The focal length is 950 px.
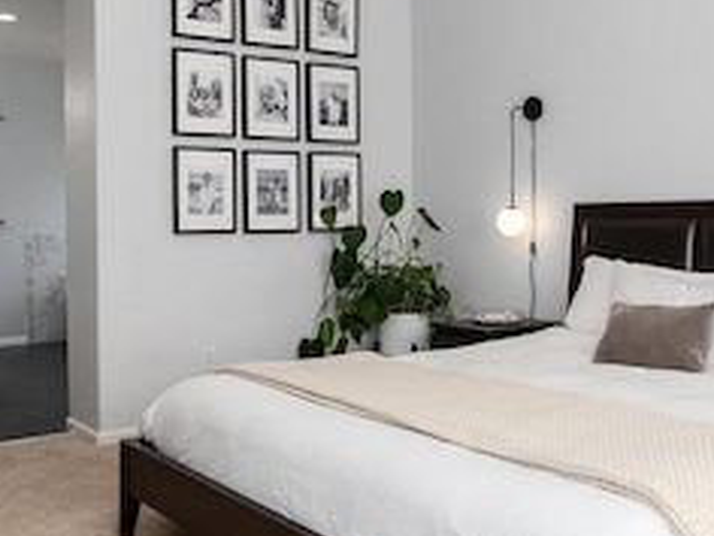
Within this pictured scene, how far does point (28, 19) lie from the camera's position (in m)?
6.90

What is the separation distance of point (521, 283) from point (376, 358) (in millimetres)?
1891

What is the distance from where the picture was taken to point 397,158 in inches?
225

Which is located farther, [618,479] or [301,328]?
[301,328]

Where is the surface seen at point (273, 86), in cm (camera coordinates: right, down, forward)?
(-45, -100, 516)

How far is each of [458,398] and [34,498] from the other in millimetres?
2019

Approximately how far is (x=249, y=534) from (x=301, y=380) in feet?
1.83

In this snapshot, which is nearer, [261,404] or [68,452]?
[261,404]

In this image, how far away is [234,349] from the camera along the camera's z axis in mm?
5143

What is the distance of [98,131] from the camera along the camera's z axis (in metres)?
4.62

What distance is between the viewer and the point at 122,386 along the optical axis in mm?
4745

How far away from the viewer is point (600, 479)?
187cm

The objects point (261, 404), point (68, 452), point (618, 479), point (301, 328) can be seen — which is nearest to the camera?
point (618, 479)

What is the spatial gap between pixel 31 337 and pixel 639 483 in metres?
7.64

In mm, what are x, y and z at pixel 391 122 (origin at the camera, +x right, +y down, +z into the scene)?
(214, -882, 5698)

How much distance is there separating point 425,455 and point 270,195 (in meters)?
3.18

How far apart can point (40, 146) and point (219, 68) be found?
4224 millimetres

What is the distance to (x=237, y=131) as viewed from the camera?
5056 millimetres

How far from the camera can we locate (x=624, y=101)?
4457 millimetres

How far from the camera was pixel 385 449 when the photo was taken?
7.53ft

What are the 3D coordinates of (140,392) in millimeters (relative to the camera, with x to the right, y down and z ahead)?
(-1080, 617, 4810)

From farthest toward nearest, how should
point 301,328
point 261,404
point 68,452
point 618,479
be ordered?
1. point 301,328
2. point 68,452
3. point 261,404
4. point 618,479
